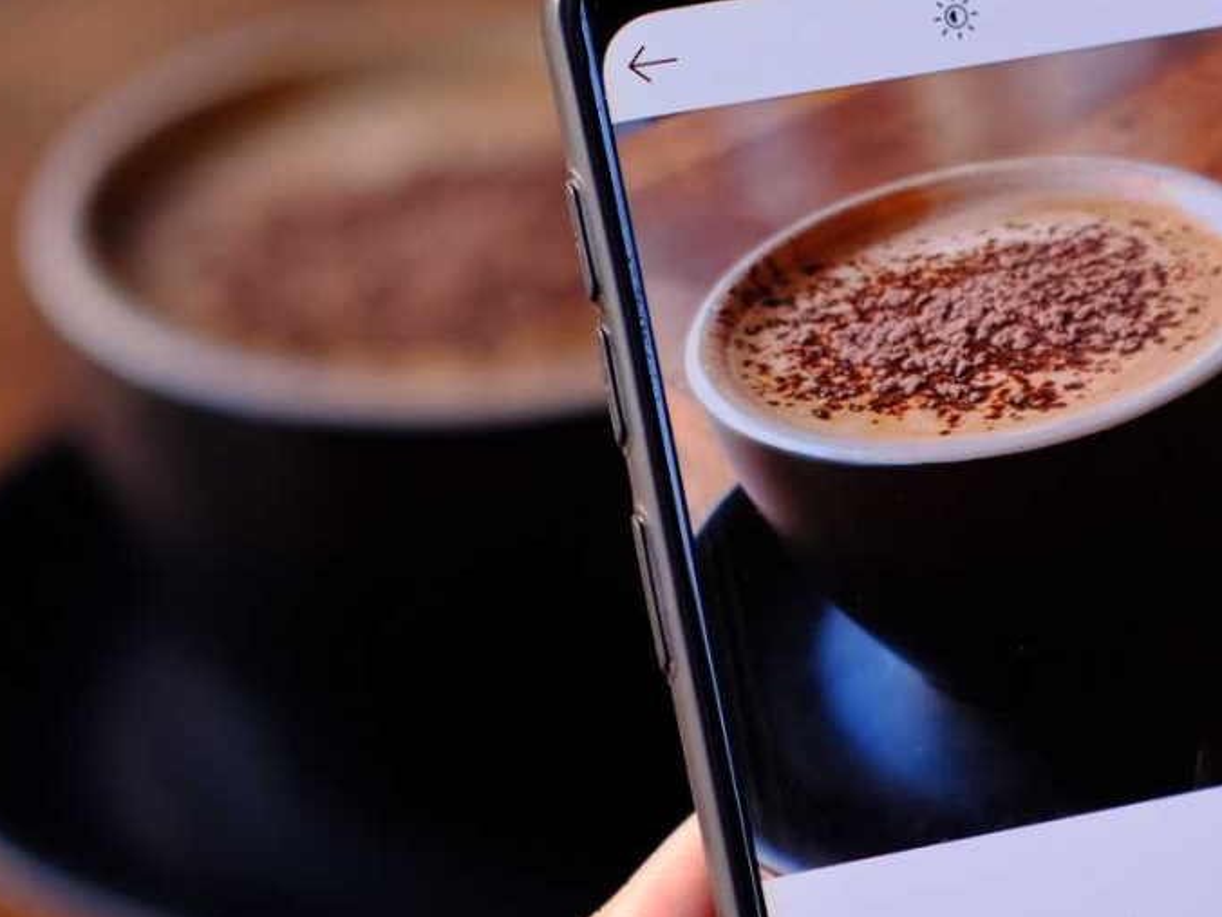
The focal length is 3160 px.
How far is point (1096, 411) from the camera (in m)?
0.324
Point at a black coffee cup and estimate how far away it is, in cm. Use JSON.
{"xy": [355, 472], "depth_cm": 38.5}
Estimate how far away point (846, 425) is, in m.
0.327
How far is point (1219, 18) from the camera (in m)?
0.331
